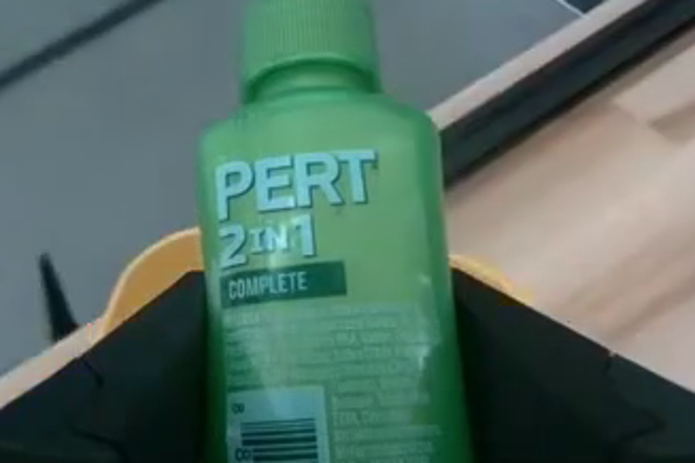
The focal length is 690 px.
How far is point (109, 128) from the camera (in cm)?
167.4
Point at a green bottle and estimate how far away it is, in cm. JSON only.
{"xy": [338, 451], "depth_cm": 8.2}
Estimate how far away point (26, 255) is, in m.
1.50
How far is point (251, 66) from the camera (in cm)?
10.5
